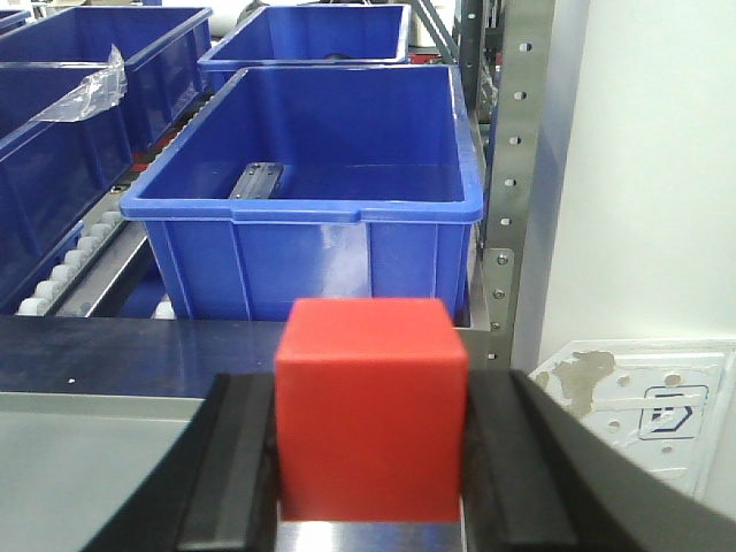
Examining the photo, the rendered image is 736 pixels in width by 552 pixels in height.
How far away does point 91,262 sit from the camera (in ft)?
2.558

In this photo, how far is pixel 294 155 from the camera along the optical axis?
96.1cm

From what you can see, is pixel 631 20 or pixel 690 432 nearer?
pixel 631 20

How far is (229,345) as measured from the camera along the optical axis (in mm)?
557

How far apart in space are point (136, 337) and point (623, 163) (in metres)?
0.590

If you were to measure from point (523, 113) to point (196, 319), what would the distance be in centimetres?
41.3

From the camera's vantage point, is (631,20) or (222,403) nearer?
(222,403)

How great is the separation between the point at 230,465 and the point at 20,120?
1082mm

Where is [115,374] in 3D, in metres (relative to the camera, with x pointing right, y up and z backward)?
(-0.226, -0.106, -0.519)

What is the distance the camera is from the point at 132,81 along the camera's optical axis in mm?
963

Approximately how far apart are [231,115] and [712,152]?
0.618 m

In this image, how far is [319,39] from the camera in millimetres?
1285

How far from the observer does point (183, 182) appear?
2.108ft

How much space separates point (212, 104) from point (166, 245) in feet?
0.923

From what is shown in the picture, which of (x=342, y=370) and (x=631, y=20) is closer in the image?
(x=342, y=370)

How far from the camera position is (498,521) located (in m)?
0.075

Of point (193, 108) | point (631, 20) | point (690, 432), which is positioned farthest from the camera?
point (193, 108)

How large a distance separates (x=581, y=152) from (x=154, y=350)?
53.7cm

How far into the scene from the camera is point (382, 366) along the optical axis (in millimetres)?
93

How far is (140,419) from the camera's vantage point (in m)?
0.459

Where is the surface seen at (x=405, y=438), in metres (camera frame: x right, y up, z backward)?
(0.007, -0.032, -0.100)

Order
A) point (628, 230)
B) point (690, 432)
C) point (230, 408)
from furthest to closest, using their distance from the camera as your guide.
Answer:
point (690, 432) > point (628, 230) > point (230, 408)

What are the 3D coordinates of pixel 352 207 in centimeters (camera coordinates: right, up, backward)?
(-1.3, 4.5, -51.4)
